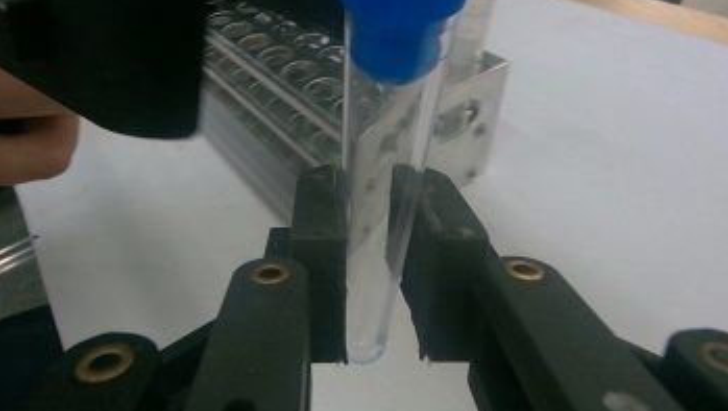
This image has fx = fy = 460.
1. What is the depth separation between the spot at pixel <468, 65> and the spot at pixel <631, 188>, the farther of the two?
3.9 centimeters
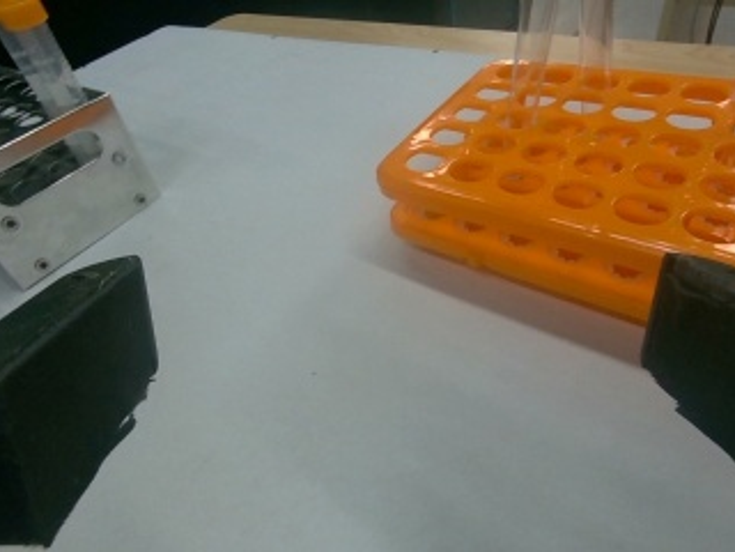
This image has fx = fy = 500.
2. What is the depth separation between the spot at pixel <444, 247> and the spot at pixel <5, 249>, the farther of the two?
4.0 centimeters
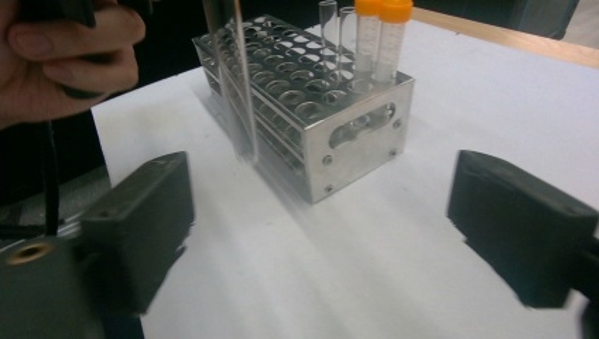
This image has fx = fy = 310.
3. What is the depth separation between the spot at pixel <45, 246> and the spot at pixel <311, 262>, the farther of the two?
15.2 centimeters
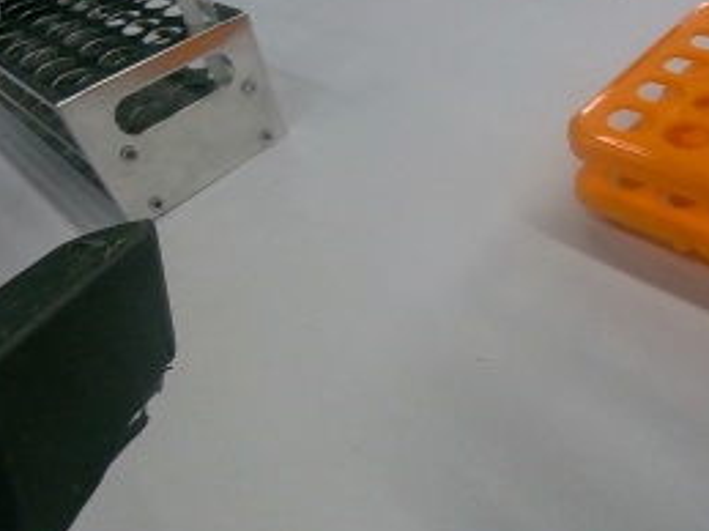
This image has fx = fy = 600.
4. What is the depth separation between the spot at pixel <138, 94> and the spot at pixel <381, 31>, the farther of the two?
11.3 centimeters
